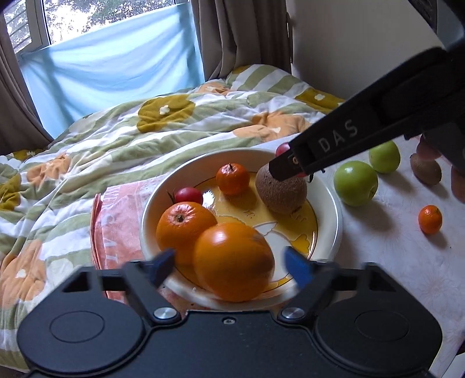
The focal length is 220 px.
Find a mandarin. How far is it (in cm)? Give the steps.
Position in the image: (232, 179)
Endpoints: (217, 183), (250, 175)
Span in pixels = sqrt((250 - 217)^2 + (183 - 175)^2) = 34 px
Real span: about 3.8 cm
Depth = focal length * real span / span in pixels = 220 * 3.8 / 34 = 24.6 cm
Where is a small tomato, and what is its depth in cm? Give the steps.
Position in the image: (189, 195)
Endpoints: (174, 194), (202, 196)
Span in pixels = sqrt((202 - 174)^2 + (196 - 194)^2) = 28 px
Real span: about 3.1 cm
Depth = focal length * real span / span in pixels = 220 * 3.1 / 28 = 24.4 cm
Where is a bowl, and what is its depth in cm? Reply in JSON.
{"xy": [331, 200], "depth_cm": 20.1}
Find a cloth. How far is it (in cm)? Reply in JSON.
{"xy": [377, 247], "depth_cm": 19.0}
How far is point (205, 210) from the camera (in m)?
0.193
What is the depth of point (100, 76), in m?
1.017
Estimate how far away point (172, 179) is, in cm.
24.7
